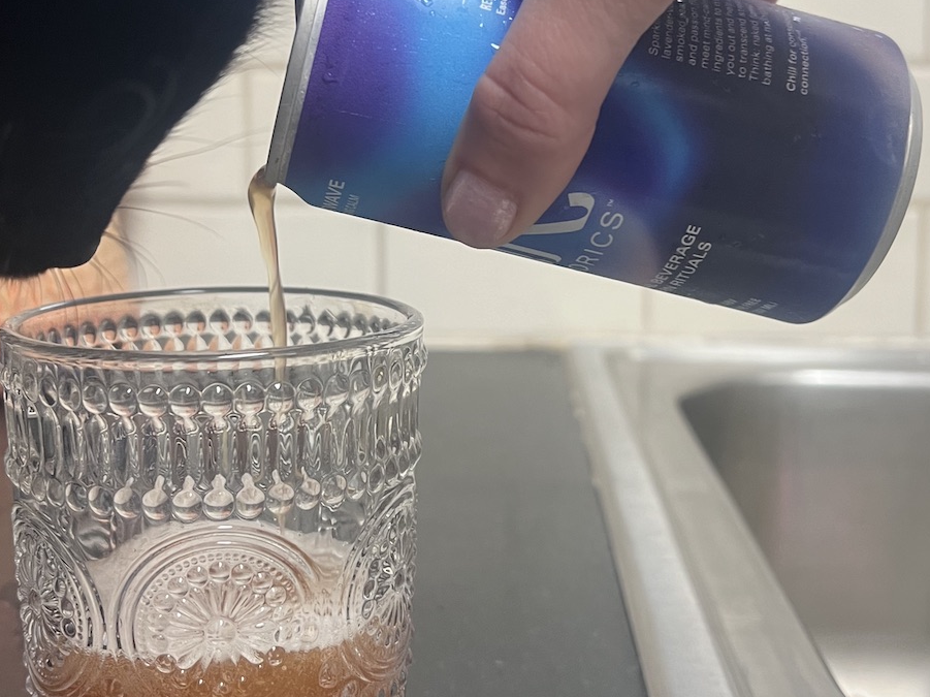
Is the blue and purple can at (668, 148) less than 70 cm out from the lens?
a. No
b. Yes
b.
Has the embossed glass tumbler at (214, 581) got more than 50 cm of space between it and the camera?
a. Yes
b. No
b.
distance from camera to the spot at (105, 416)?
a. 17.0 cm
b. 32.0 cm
b.
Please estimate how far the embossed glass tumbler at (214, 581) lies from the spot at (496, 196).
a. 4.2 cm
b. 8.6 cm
b.
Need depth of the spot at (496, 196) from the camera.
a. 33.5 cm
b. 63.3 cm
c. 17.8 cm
a.
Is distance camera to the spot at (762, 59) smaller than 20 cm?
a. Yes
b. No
b.
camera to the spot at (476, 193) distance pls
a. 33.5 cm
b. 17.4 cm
a.
